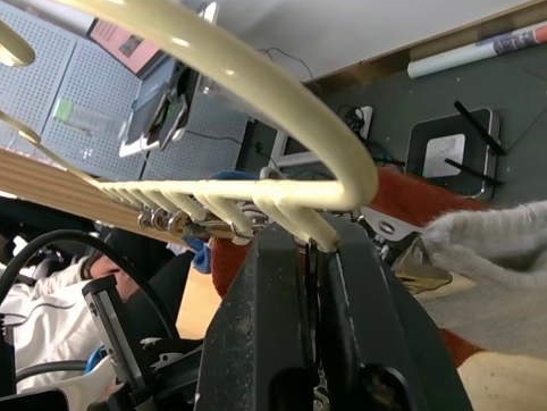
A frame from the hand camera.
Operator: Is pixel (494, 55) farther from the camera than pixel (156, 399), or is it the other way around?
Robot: Pixel (494, 55).
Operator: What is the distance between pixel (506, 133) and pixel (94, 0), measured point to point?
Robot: 1175 mm.
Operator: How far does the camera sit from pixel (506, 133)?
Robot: 1064 mm.
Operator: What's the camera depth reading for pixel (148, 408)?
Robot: 172 mm.
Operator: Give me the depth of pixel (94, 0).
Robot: 59 mm.
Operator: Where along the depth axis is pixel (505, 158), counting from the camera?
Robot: 1046 mm.
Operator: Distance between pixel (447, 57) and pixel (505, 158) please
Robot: 375 mm.
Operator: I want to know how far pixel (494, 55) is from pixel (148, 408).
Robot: 1255 mm.
